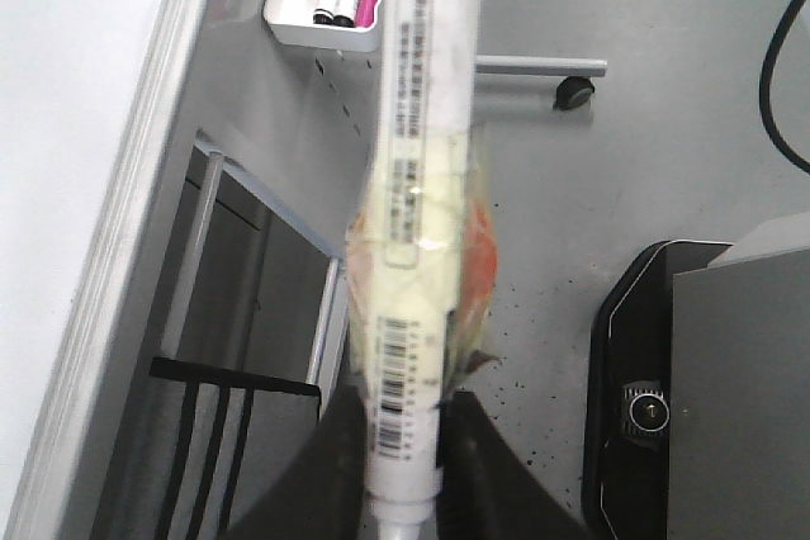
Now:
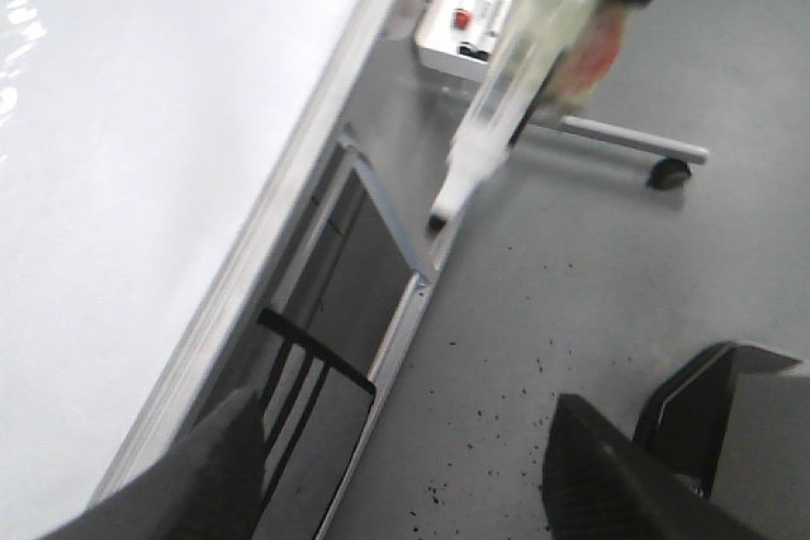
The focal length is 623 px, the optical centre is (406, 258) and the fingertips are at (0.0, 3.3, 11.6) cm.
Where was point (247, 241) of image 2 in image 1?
[87, 304]
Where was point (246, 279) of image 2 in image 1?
[95, 350]
